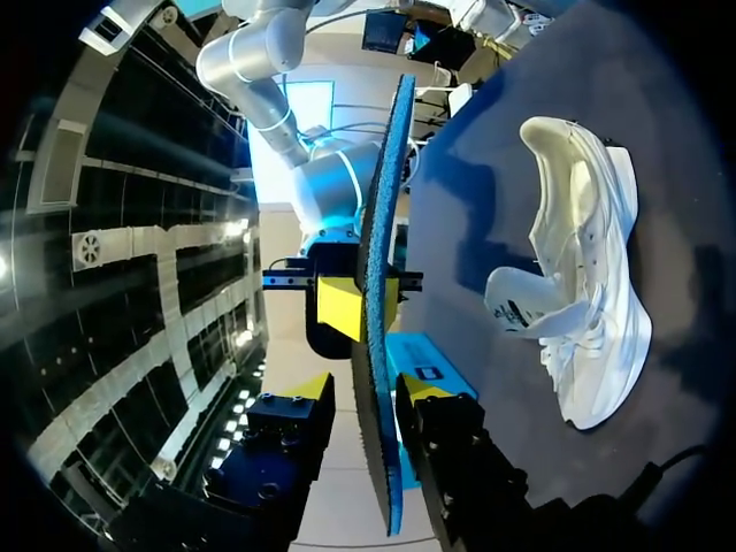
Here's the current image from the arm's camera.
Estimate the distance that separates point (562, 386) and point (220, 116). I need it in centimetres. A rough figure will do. 710 cm
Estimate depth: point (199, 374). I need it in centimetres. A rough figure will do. 448 cm
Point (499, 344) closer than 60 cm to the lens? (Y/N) Y
